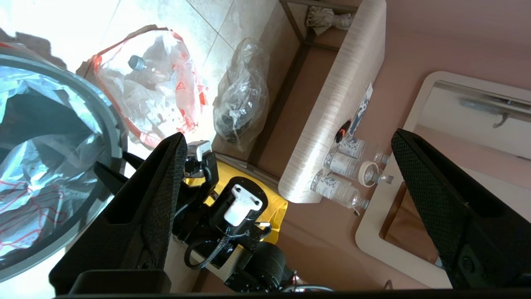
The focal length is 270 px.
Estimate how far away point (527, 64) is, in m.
0.903
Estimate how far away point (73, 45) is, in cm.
51.5
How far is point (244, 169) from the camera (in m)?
0.942
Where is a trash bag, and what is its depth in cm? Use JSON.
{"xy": [242, 103], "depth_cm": 86.2}
